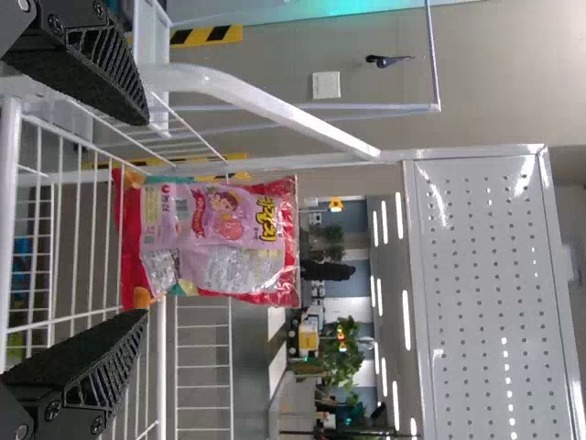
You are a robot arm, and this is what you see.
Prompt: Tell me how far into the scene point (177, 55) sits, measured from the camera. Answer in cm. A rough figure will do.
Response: Approx. 169 cm

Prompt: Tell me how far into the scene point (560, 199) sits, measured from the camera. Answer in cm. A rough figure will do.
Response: Approx. 225 cm

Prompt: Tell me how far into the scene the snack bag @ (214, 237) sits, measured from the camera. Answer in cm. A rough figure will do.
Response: Approx. 42 cm

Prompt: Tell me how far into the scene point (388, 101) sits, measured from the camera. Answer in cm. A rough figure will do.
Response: Approx. 152 cm

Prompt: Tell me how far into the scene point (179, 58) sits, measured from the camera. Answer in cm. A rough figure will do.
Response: Approx. 169 cm

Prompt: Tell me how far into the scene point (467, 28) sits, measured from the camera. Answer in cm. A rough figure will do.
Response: Approx. 152 cm

